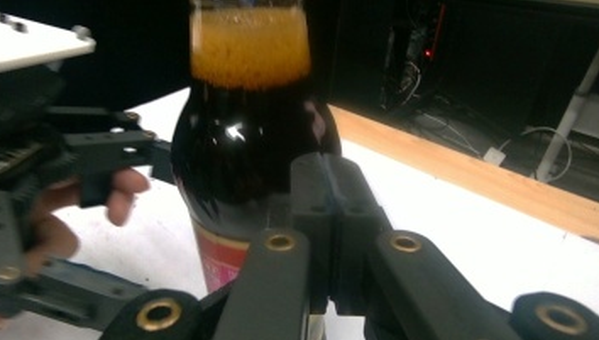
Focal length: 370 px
Can you tell me which is farther away, the spot at pixel <412, 171> or the spot at pixel <230, 188>? The spot at pixel <412, 171>.
Tell me the distance between the camera and the spot at pixel <159, 119>. 487 mm.
Please tell me the depth of the spot at pixel <594, 110> as seen from the camera. 1335 mm.
closest to cam between the spot at pixel <241, 291> and the spot at pixel <540, 68>? The spot at pixel <241, 291>.
